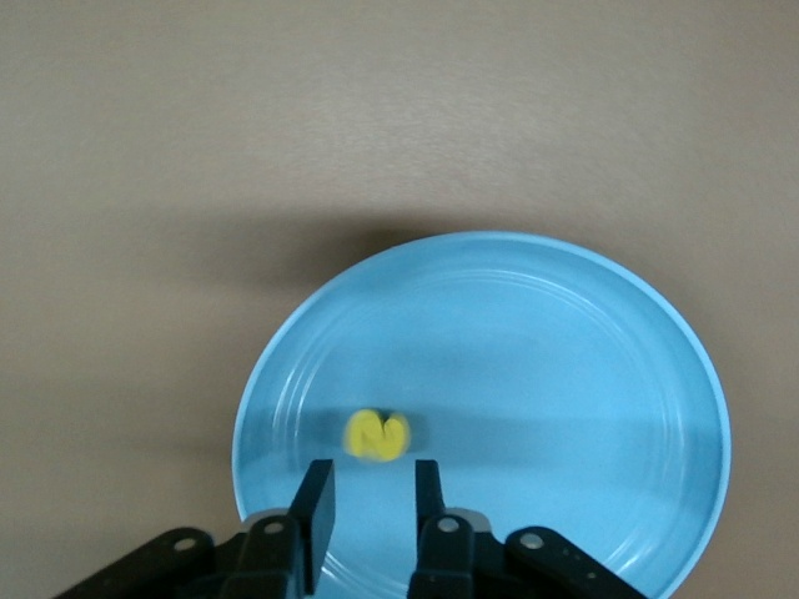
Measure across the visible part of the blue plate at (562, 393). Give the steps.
Real size ≈ 18.7 cm
Edges: (237, 416), (726, 414)
Size in the image = √((726 − 237)² + (416 − 414)²) = 489 px
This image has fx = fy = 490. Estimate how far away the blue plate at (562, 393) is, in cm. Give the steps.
Distance from the camera = focal length × real size ÷ size in the image = 490 × 18.7 ÷ 489 = 18.7 cm
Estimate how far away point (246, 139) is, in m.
0.184
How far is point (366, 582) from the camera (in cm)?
21.6
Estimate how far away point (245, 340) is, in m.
0.202
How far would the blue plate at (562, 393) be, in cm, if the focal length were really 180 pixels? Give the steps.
Distance from the camera = focal length × real size ÷ size in the image = 180 × 18.7 ÷ 489 = 6.9 cm
